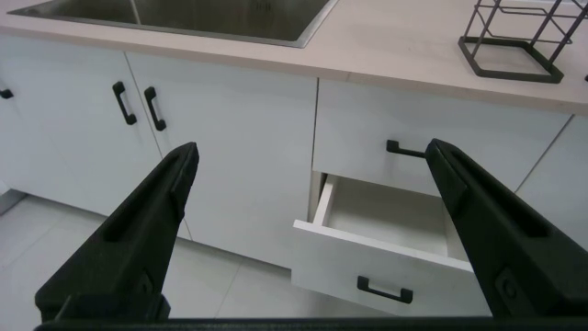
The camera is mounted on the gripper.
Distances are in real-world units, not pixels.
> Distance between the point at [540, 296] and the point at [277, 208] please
Roughly 69.0 cm.
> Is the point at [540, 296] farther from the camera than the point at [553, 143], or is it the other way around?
The point at [553, 143].
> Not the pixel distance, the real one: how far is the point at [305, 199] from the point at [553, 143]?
Roughly 46.1 cm.
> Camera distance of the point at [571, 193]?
Roughly 51.1 cm.
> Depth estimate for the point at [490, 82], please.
Roughly 44.5 cm.
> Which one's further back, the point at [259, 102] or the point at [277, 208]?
The point at [277, 208].
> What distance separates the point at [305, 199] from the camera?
Roughly 70.4 cm.
